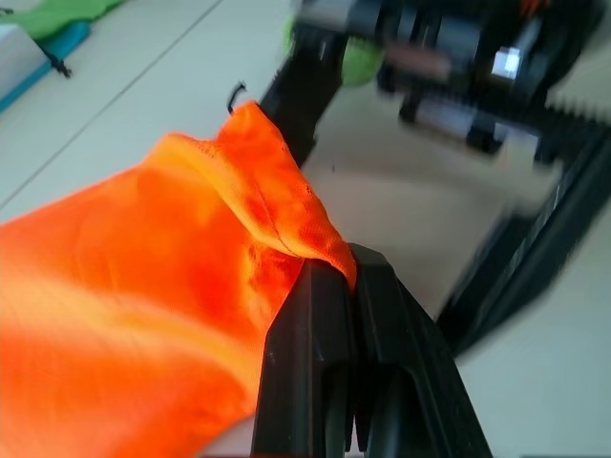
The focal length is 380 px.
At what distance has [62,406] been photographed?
0.12 m

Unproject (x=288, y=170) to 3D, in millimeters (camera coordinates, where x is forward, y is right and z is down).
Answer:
(106, -5, -17)

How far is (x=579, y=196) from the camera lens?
87 millimetres

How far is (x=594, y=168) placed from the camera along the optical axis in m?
0.09

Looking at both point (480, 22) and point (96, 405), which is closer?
point (480, 22)

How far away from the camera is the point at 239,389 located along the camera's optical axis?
10.8cm

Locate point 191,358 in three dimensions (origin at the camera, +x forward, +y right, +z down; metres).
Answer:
(0.111, -0.033, 0.038)

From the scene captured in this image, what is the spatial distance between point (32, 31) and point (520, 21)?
43.4cm

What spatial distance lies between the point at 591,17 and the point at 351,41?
5.7 centimetres

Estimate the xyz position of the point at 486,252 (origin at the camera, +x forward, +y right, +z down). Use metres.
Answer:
(0.093, 0.045, 0.006)

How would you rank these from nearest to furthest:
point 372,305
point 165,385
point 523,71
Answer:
point 372,305 < point 523,71 < point 165,385

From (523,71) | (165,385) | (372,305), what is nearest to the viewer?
(372,305)

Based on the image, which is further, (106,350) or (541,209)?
(106,350)

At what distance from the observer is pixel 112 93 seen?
0.924 ft

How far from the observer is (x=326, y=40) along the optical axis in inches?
4.67

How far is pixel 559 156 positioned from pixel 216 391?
0.367 ft

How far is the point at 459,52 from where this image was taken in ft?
0.28

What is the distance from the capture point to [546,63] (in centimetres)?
8.8

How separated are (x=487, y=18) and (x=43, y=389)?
165mm

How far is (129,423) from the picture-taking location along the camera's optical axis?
114mm

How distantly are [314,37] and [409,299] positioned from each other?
0.297ft

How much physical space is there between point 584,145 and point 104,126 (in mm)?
270

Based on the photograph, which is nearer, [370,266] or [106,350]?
[370,266]
